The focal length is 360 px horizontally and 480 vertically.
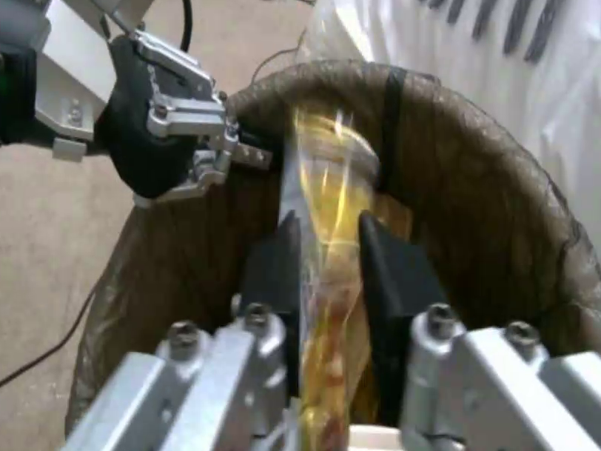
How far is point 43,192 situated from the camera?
2.880 ft

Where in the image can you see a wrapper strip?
(329,240)

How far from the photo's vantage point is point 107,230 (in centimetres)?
81.5

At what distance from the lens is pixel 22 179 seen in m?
0.901

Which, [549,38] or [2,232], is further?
[2,232]

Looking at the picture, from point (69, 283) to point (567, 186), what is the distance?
0.837 metres

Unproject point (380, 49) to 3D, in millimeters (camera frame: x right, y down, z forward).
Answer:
(161, -264, 726)

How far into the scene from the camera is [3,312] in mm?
670

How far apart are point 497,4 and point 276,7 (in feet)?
4.850

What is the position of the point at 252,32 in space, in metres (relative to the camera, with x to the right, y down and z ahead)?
(-0.206, -0.628, 1.575)

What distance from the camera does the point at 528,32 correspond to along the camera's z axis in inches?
17.13

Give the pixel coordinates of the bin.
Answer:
(474,166)

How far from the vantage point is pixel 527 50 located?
438 millimetres

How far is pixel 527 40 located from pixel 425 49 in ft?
0.623

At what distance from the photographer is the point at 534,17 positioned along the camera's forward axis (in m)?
0.429

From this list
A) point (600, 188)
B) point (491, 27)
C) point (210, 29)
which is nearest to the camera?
point (600, 188)

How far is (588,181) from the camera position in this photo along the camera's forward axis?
0.376 meters

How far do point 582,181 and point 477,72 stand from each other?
189mm

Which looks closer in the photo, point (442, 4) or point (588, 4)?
point (588, 4)
